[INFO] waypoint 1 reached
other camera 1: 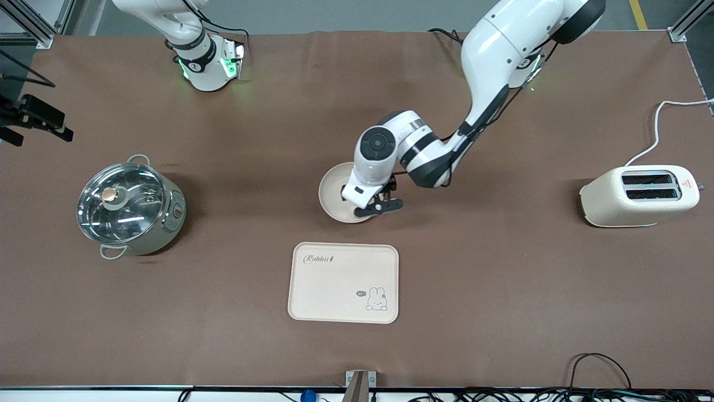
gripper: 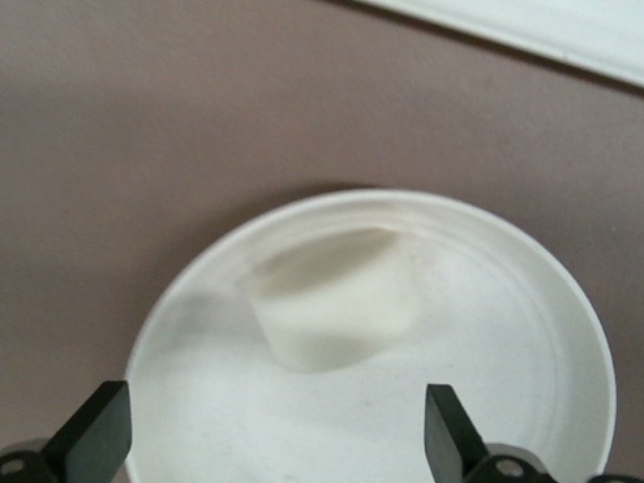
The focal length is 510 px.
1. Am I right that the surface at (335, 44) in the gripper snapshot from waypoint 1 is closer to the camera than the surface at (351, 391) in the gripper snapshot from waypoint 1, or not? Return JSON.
{"answer": true}
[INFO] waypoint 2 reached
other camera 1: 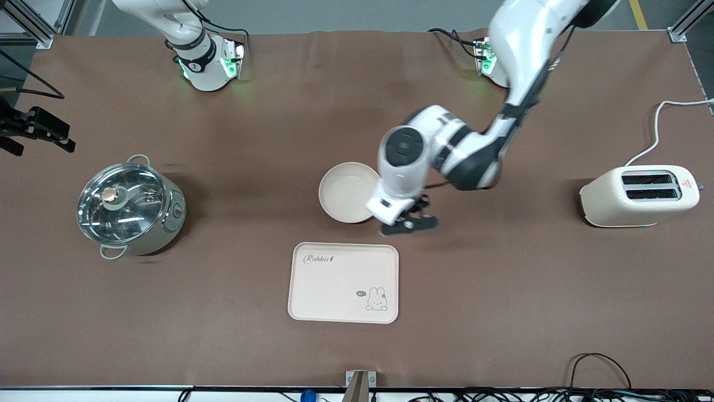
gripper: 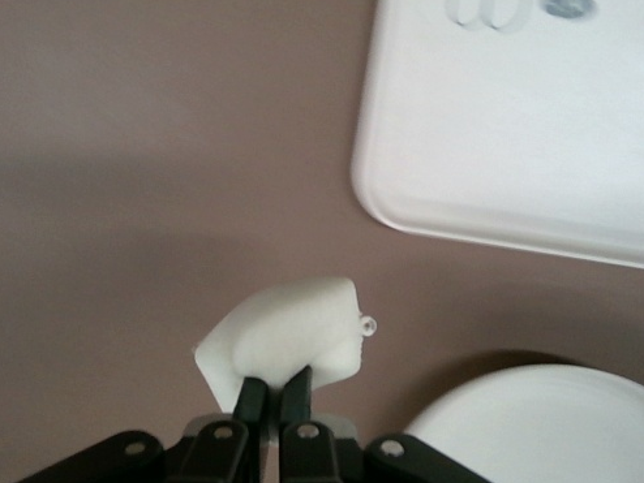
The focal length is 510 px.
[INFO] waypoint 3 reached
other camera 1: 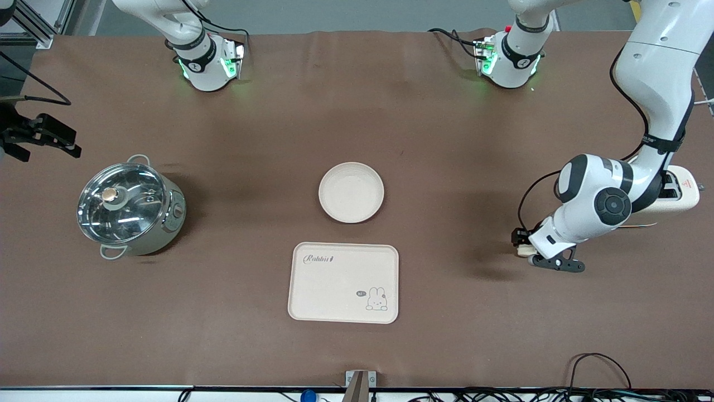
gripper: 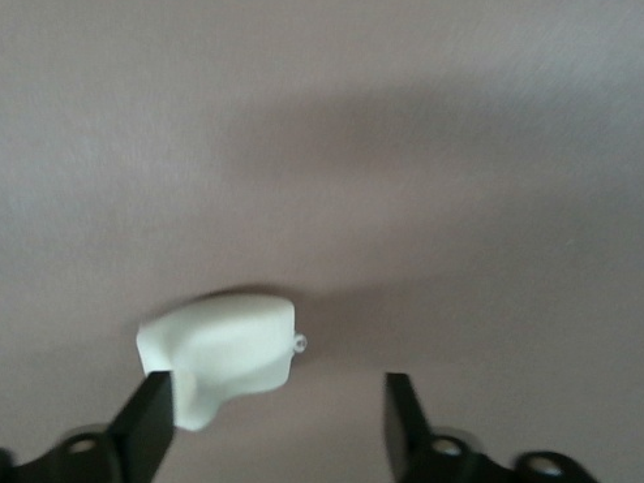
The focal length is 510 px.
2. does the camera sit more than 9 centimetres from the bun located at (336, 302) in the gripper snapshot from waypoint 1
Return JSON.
{"answer": true}
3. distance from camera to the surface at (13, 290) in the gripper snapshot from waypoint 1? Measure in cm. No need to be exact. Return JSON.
{"answer_cm": 21}
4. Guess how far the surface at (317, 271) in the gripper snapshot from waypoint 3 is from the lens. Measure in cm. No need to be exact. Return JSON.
{"answer_cm": 20}
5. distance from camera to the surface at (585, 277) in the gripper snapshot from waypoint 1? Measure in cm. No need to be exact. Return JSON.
{"answer_cm": 22}
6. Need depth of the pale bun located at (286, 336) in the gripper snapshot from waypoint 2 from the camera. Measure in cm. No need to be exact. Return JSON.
{"answer_cm": 15}
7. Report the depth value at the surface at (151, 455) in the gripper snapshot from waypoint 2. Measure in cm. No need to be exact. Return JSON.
{"answer_cm": 11}
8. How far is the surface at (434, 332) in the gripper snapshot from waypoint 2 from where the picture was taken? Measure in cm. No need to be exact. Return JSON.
{"answer_cm": 31}
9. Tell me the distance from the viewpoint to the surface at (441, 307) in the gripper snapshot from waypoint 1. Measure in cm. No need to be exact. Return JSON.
{"answer_cm": 21}
